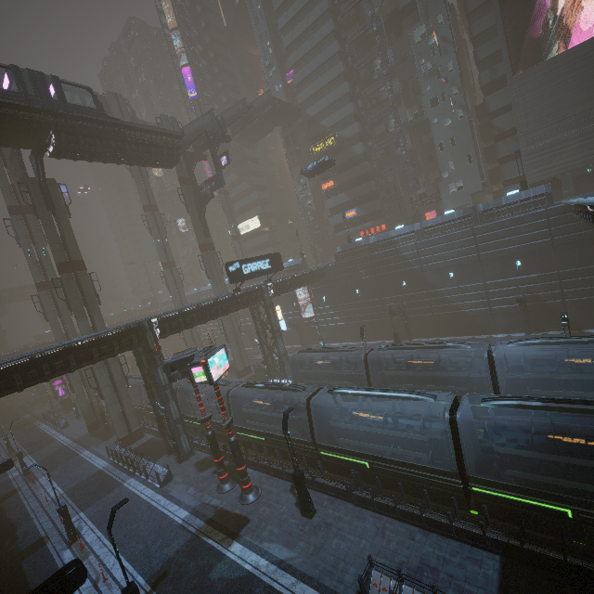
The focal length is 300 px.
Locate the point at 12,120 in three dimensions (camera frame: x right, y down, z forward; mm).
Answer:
(-21446, -13329, 22391)

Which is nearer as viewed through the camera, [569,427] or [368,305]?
[569,427]

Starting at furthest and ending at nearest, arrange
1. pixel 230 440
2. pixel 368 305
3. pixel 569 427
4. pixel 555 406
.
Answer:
pixel 368 305
pixel 230 440
pixel 569 427
pixel 555 406

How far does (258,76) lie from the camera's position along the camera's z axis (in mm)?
69312

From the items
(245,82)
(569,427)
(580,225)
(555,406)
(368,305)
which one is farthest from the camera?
(245,82)

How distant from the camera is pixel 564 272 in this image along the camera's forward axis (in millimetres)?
27750

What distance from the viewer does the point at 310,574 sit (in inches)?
504

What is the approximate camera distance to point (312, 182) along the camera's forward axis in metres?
55.4

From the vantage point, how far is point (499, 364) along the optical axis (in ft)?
59.7

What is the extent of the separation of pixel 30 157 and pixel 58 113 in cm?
581

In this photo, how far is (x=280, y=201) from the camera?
69.8 meters

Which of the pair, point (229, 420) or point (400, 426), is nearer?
point (400, 426)

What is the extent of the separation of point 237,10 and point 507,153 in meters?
60.4

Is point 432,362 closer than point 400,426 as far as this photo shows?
No

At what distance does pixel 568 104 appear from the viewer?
32.6m

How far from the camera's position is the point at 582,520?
10867 mm

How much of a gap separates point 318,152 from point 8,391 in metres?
48.7

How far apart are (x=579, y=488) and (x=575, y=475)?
1.68 meters

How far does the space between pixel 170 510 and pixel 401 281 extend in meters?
32.2

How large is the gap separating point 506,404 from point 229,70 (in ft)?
249

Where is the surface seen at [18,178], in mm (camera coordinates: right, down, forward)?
(-31371, -13310, 33406)

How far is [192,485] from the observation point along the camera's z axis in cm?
2097

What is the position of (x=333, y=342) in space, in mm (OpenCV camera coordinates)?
(5724, 7174, 46375)
